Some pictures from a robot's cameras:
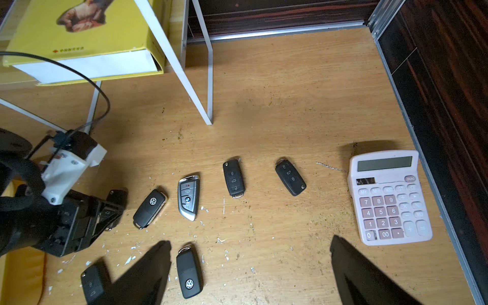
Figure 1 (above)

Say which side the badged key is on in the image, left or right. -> left
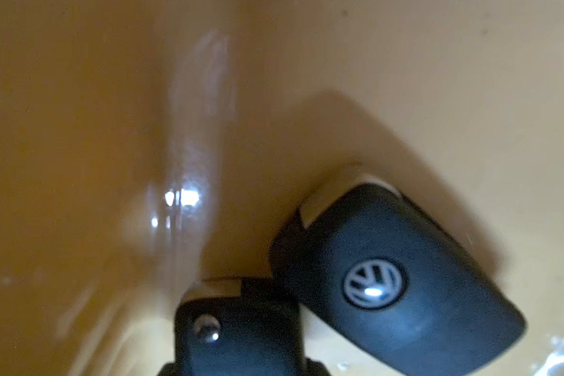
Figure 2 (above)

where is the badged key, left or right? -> right
